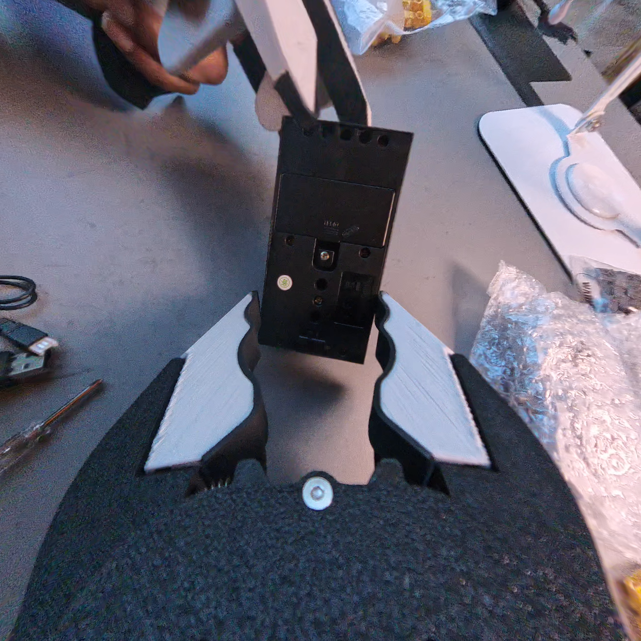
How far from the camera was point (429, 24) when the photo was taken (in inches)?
10.06

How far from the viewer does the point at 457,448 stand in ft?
0.209

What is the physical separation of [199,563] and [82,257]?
0.172m

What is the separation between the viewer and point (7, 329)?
0.405ft

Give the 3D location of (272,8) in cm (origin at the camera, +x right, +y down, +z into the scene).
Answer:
(-1.4, -9.1, 7.9)

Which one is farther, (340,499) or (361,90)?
(361,90)

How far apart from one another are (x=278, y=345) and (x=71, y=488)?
9.0 cm

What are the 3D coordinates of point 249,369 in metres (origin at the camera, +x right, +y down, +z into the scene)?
(-0.025, 0.018, 0.097)

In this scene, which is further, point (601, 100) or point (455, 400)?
point (601, 100)

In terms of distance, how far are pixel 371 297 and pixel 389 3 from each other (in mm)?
286

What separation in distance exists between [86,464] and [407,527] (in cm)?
6.9

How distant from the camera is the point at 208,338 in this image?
0.099m

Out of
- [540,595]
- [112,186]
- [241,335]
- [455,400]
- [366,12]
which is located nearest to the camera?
[540,595]

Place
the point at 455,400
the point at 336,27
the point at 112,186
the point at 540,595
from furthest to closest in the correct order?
the point at 112,186 → the point at 336,27 → the point at 455,400 → the point at 540,595

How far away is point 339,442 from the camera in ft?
0.500

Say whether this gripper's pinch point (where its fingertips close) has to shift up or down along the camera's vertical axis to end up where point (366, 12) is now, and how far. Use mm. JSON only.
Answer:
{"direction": "up", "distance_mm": 250}

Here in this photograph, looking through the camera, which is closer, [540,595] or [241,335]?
[540,595]

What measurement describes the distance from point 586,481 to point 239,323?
0.188m

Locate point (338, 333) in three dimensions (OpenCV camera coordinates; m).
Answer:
(0.009, 0.007, 0.134)

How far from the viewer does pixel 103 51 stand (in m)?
0.151

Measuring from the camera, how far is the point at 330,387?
0.526ft

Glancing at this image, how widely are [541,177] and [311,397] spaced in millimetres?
305

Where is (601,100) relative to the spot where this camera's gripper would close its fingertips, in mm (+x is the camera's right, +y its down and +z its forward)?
(261, -190, 97)

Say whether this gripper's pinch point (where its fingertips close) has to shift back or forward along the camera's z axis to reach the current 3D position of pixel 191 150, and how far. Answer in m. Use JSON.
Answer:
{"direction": "forward", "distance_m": 0.032}

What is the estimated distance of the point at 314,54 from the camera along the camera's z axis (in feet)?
0.298

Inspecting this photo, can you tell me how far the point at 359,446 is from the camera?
6.07 inches

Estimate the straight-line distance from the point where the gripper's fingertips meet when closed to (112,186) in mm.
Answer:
145
